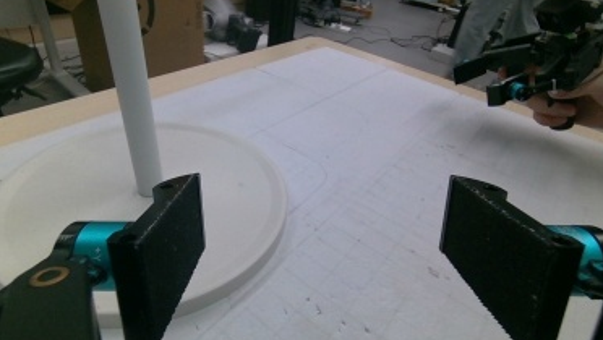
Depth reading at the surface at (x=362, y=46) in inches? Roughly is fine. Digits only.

114

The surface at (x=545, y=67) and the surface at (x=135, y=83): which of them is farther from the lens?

surface at (x=545, y=67)

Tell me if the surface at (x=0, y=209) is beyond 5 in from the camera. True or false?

true

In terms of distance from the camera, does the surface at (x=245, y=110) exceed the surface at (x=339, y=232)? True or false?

true

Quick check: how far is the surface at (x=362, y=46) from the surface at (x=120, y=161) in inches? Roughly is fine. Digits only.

113

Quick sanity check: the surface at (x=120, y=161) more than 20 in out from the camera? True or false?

false

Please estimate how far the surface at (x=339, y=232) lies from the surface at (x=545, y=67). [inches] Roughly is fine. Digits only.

11

